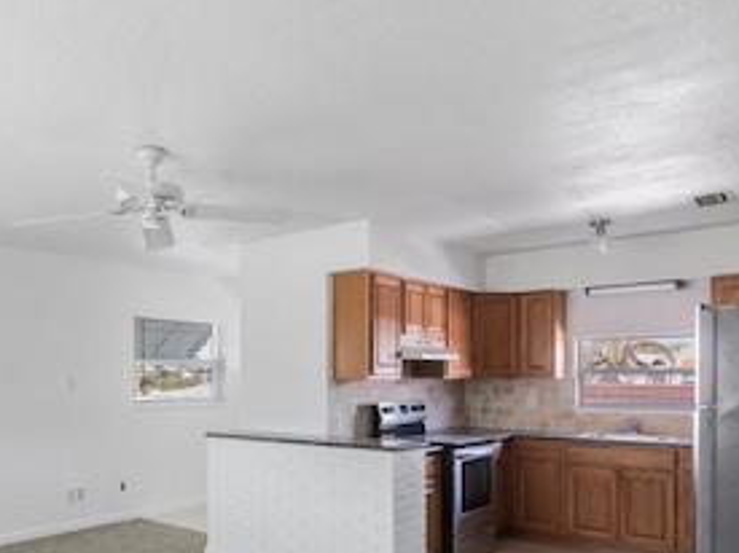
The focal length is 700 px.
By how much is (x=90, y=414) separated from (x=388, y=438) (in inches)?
113

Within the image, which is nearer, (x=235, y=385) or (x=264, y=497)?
(x=264, y=497)

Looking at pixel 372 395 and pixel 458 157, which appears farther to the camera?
pixel 372 395

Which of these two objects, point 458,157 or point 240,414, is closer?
point 458,157

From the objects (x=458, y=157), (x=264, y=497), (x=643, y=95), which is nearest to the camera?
(x=643, y=95)

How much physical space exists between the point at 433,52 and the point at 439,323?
367cm

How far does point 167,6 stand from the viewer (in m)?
2.24

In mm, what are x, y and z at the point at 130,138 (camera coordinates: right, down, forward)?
(-1165, -665, 3325)

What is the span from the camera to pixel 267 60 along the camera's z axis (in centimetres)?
267

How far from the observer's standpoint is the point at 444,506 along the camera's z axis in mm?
5173

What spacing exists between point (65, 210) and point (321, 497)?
265 centimetres

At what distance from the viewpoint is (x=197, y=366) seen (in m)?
7.65

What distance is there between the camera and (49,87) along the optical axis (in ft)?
8.87

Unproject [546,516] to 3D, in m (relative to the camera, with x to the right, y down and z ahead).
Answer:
(1.44, 2.08, 6.23)

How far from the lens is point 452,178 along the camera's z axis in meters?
4.43

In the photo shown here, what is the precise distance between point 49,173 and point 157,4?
191 centimetres

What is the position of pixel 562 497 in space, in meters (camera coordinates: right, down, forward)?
(1.55, 1.89, 6.19)

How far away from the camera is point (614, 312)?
6.78m

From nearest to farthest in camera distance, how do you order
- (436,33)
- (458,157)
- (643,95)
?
(436,33) < (643,95) < (458,157)

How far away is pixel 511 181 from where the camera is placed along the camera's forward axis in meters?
4.54

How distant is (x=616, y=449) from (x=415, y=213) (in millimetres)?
2601

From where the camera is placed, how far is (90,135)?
3248 millimetres

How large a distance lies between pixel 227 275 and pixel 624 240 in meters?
3.88
